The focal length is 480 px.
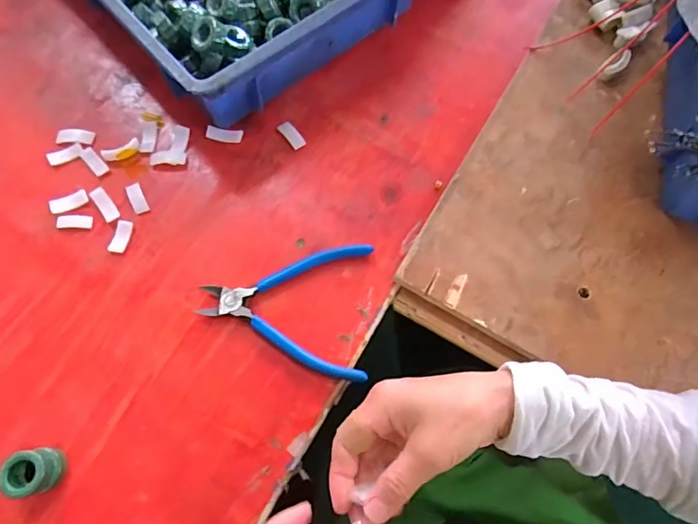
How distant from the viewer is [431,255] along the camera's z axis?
421mm

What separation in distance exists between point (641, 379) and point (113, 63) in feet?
1.876

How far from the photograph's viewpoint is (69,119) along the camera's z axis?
0.484m

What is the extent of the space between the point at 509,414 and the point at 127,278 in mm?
327

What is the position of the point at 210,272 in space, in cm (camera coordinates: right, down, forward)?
(-11.9, 0.9, 42.7)

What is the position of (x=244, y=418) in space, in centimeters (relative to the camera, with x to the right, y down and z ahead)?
(-8.2, 12.3, 38.6)

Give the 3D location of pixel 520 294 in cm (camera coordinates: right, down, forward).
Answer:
(14.9, 2.8, 41.2)

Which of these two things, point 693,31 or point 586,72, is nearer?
point 693,31

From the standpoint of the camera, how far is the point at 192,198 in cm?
45.3

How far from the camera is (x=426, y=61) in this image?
0.513 meters

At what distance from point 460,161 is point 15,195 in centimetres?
40.7

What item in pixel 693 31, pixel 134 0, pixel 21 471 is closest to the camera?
pixel 21 471

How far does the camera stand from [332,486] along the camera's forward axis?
31.8cm

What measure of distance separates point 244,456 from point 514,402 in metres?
0.209

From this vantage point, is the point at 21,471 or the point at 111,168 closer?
the point at 21,471

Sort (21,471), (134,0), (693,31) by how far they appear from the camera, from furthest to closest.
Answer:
(134,0)
(693,31)
(21,471)

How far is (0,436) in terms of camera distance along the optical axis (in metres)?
0.380

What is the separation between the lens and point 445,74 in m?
0.506

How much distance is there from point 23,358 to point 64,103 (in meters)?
0.246

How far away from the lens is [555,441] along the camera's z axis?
30.6 cm

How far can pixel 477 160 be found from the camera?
0.457 meters

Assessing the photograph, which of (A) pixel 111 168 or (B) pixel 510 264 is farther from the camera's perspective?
(A) pixel 111 168
